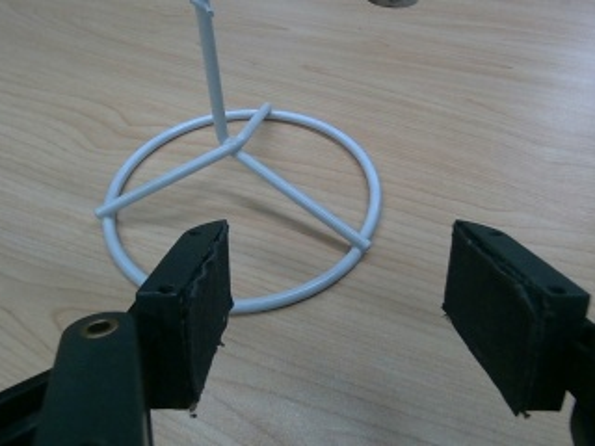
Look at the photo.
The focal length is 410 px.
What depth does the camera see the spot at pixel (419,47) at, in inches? 12.2 in
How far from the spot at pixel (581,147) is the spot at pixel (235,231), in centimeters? 20.1 cm
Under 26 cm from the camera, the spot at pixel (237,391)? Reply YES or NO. YES
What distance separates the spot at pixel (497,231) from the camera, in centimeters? 9.4 cm
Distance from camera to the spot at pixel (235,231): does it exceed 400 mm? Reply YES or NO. NO
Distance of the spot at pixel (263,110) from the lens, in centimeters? 23.0 cm
